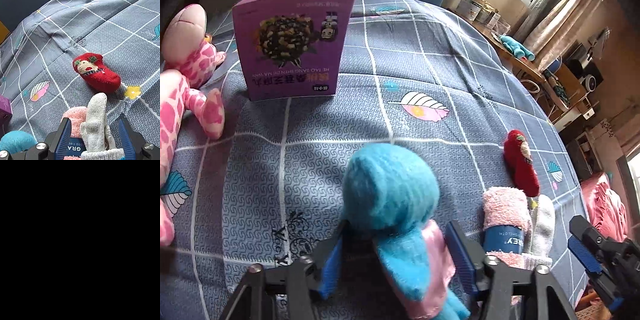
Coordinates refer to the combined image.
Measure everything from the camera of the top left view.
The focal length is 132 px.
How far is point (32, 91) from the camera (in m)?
0.306
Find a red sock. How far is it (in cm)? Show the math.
Position in the image: (97, 73)
Edge pixels: (86, 83), (105, 65)
Apparent size = sqrt((105 - 86)^2 + (83 - 65)^2) = 26 px
True size: about 4.5 cm
Distance from the camera = focal length * true size / apparent size = 132 * 4.5 / 26 = 22.8 cm
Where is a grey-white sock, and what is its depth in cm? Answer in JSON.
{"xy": [100, 129], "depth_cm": 14.3}
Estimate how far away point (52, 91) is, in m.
0.279
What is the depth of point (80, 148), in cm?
15.6
